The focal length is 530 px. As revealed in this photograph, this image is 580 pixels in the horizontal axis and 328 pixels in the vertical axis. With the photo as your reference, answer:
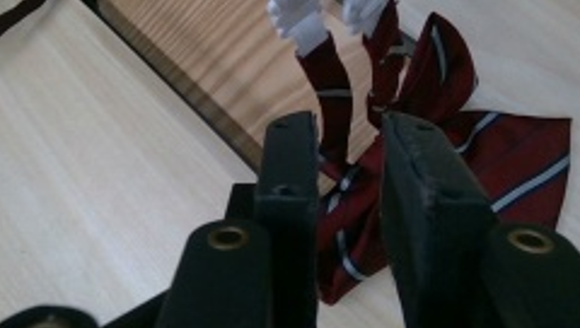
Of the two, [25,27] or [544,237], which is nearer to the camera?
[544,237]

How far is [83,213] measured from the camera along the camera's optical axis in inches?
11.79

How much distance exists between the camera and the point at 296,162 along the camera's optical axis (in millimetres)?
85

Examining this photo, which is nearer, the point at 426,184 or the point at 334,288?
the point at 426,184

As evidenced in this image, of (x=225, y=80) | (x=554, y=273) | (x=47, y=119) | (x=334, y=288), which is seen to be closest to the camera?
(x=554, y=273)

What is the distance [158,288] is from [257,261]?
231 millimetres

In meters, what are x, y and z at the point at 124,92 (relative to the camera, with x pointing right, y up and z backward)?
(-0.098, 0.043, -0.310)

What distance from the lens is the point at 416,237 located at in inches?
3.06

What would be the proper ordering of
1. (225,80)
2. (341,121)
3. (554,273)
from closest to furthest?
(554,273) < (341,121) < (225,80)

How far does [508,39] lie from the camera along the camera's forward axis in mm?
270

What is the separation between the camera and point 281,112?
0.276 metres

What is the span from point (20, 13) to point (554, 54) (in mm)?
312

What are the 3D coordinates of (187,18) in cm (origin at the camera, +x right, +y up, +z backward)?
(-6.0, 8.5, -29.9)

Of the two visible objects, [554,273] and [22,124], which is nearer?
[554,273]

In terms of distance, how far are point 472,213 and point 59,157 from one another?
0.941 ft

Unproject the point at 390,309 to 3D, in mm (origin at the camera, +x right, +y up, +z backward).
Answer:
(48, -69, -256)

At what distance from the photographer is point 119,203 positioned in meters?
0.296

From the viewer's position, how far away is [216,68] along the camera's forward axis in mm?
289

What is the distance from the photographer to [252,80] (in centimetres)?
28.3

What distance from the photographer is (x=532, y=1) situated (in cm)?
27.1

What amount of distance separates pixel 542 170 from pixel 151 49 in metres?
0.218

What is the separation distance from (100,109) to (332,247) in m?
0.164

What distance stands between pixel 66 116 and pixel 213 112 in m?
0.098
